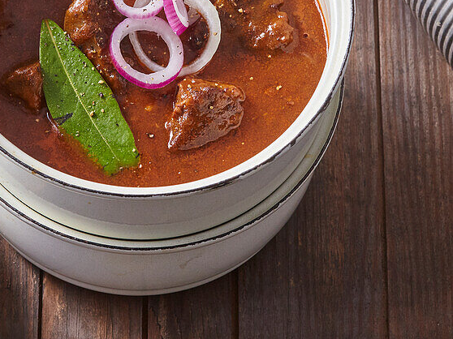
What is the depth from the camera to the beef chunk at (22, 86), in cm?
84.8
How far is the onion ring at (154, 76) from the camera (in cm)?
85.5
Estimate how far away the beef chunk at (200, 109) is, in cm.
83.6
